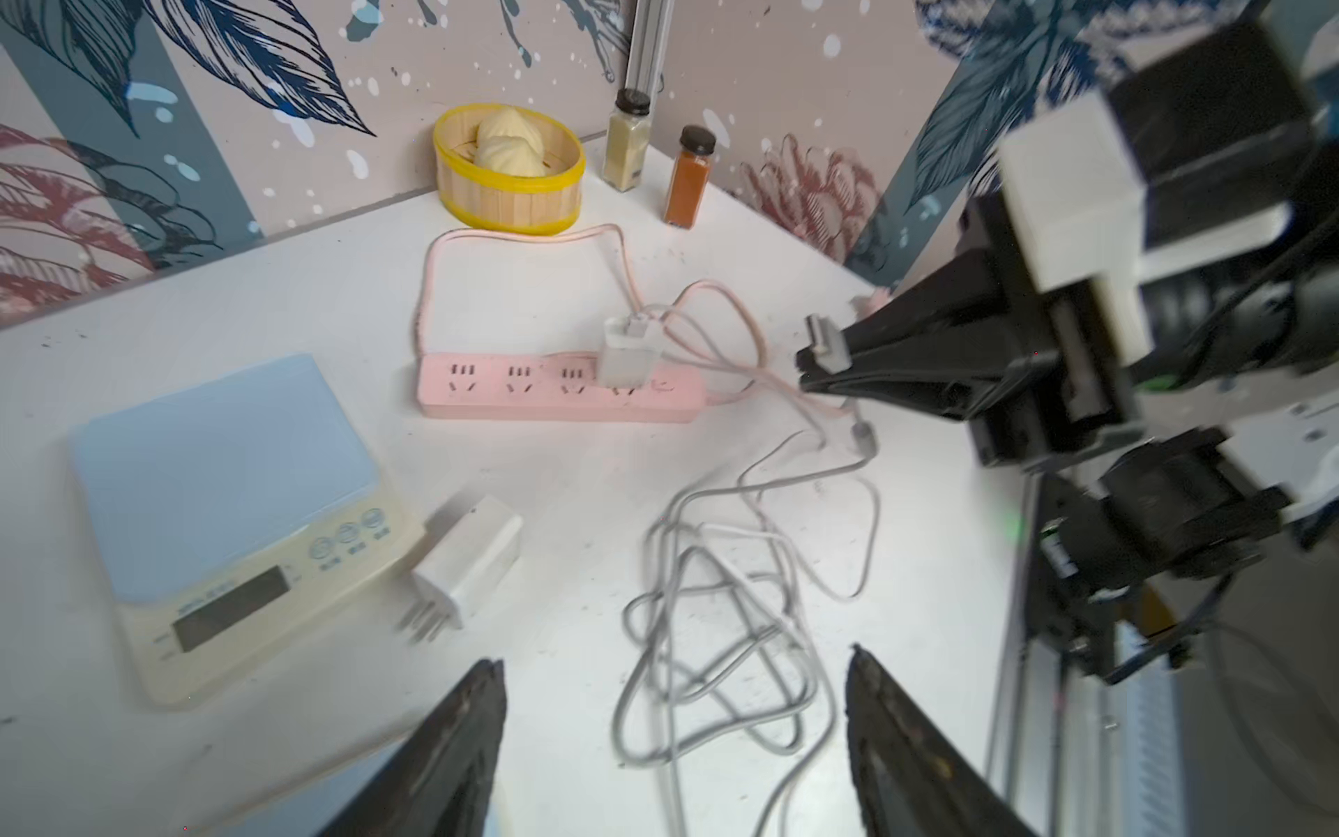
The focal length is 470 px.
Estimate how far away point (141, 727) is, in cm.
23.2
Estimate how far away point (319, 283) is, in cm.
42.6
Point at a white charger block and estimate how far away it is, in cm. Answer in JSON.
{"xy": [457, 577], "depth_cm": 25.6}
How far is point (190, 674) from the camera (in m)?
0.234
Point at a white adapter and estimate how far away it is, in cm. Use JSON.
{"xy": [634, 335], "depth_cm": 34.8}
